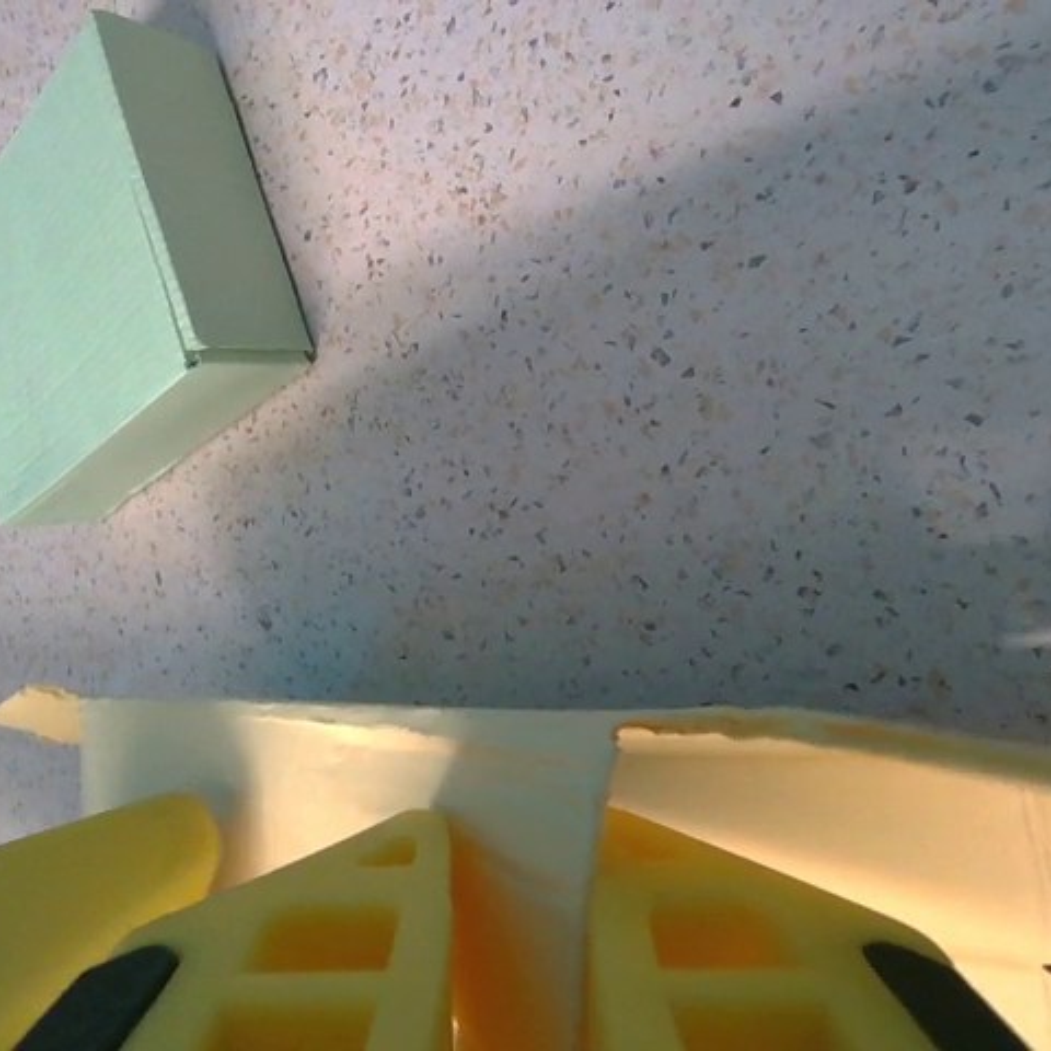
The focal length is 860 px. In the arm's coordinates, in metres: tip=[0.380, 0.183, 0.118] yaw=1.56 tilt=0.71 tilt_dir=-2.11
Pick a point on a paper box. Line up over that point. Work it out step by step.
Paper box: pixel (894, 789)
Going straight down, the gripper lands at: (818, 645)
Error right in the image ≈ 0.020 m
Error up in the image ≈ -0.018 m
Image right, in the arm's axes = (cos(yaw), sin(yaw)) = (cos(1.56), sin(1.56)) = (0.011, 1.000)
Image up, in the arm's axes = (-sin(yaw), cos(yaw)) = (-1.000, 0.011)
Move = error right × image right + error up × image up = 0.020 × (0.011, 1.000) + (-0.018) × (-1.000, 0.011) = (0.018, 0.020) m
Goal = tip + move = (0.380, 0.183) + (0.018, 0.020) = (0.398, 0.203) m
Length of the move = √(0.018² + 0.020²) = 0.027 m
Already lined up (within 0.02 m)? 0.027 ≥ 0.02, so no
